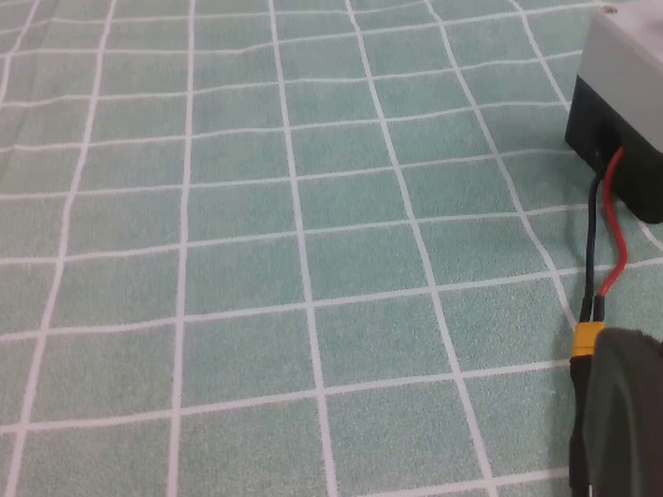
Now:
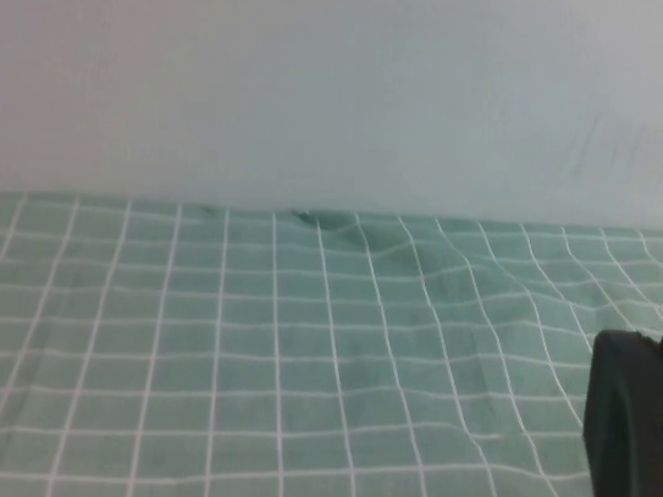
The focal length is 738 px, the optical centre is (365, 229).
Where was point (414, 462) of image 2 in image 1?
[507, 10]
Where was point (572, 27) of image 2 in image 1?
out of view
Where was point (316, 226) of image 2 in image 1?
out of view
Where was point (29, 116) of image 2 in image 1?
out of view
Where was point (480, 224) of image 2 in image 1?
out of view
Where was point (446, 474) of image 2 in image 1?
[546, 15]
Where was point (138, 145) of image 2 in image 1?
out of view
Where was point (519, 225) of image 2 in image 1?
out of view
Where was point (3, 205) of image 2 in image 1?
out of view
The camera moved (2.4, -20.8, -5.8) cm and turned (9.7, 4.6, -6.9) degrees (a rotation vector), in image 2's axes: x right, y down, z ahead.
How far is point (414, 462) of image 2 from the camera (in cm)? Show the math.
Same point in image 1: (507, 10)
Lens distortion: small
With the camera's turn undone = (507, 10) rotated by (-9.7, -4.6, 6.9) degrees = (459, 156)
Shift in y = 156 − 462 = -306 px
Pixels from centre = 156 − 229 = -73 px
Depth = (focal length × move down − pixels from centre × move ahead) ÷ shift = (738 × (-20.8) − (-73) × (-5.8)) ÷ (-306) = (-15350.4 − 423.4) ÷ (-306) = -15773.8 ÷ (-306) = 51.5 cm
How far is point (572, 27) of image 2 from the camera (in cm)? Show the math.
Same point in image 1: out of view, so can't triangulate
Depth by eye ≈ 68.1 cm
